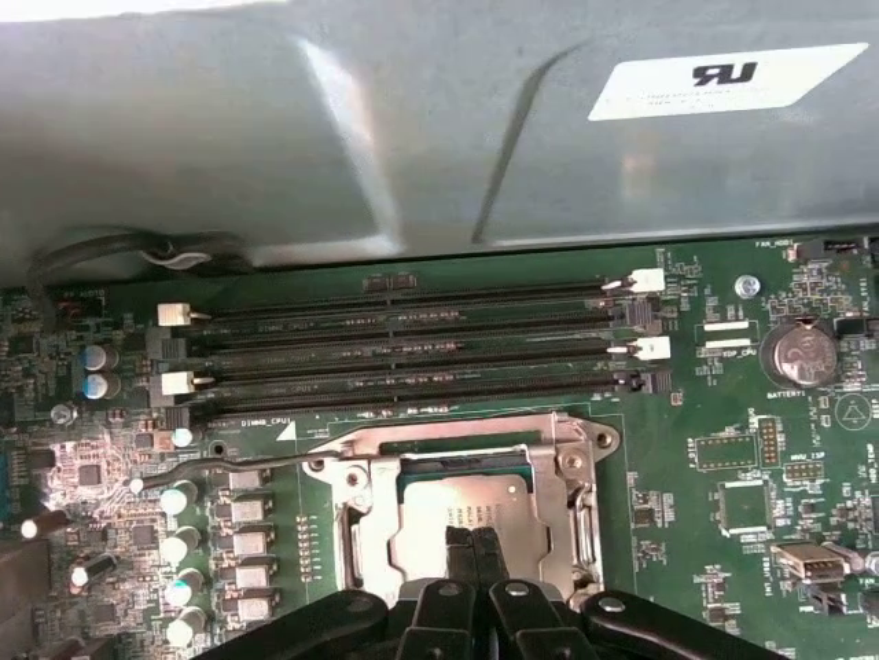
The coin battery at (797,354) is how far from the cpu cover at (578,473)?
0.081 metres
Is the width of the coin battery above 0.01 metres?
Yes
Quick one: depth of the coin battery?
0.174 metres
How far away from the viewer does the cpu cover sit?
0.171 metres
